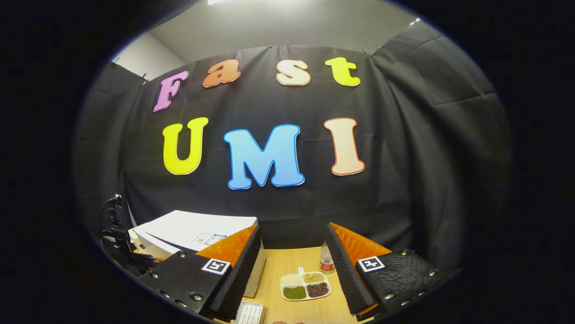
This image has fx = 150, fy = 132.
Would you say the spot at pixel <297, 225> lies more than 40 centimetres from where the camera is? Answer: Yes
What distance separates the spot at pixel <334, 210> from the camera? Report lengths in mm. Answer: 635 millimetres
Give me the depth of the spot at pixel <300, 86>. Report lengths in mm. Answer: 650 millimetres
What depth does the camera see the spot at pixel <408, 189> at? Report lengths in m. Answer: 0.570 metres
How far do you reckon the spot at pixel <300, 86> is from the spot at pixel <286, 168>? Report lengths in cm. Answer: 46.2 centimetres
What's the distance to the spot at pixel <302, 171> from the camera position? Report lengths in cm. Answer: 64.0 centimetres
